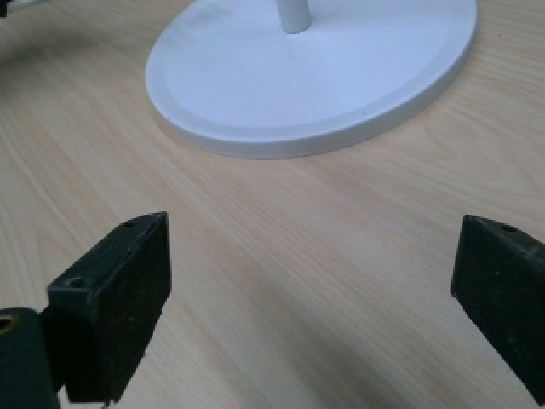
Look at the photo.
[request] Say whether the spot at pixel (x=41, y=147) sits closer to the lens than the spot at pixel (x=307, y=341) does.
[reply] nope
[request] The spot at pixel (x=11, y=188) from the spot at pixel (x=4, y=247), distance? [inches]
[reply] 1.8 inches
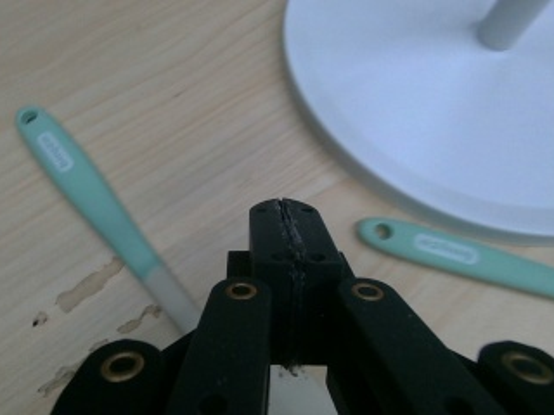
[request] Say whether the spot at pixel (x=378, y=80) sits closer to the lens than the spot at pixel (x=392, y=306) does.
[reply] nope
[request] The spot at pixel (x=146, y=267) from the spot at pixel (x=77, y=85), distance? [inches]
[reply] 4.1 inches
